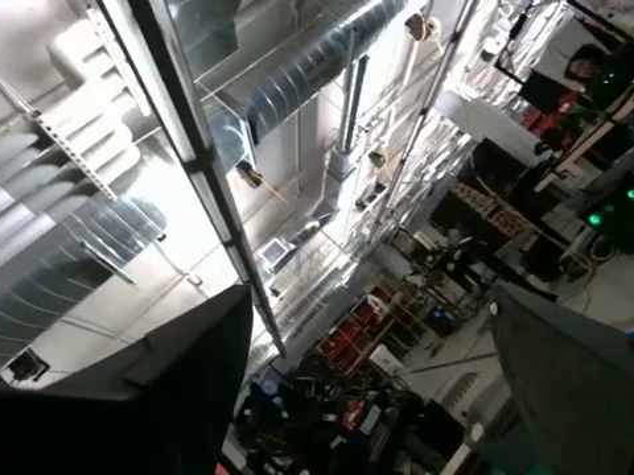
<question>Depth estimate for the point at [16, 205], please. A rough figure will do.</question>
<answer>Approximately 2.1 m.</answer>
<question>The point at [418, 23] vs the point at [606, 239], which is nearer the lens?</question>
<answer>the point at [606, 239]</answer>
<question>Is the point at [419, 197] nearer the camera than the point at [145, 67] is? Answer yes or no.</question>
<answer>no</answer>
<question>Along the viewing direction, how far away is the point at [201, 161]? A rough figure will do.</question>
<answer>I'd say 2.5 m.</answer>
